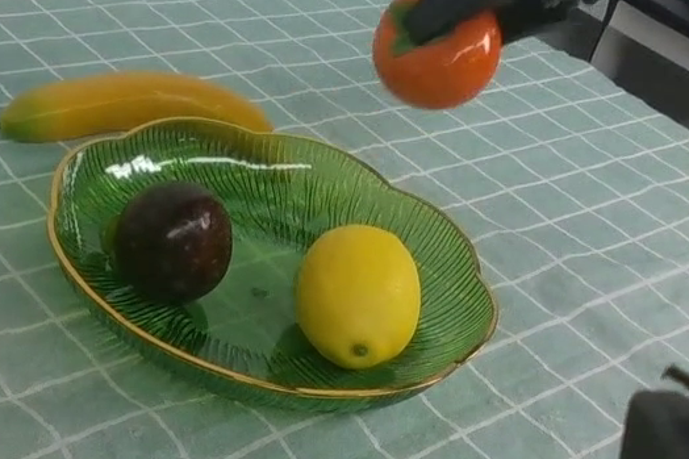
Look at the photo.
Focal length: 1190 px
the yellow lemon near (x=358, y=275) breadth = 6.3 cm
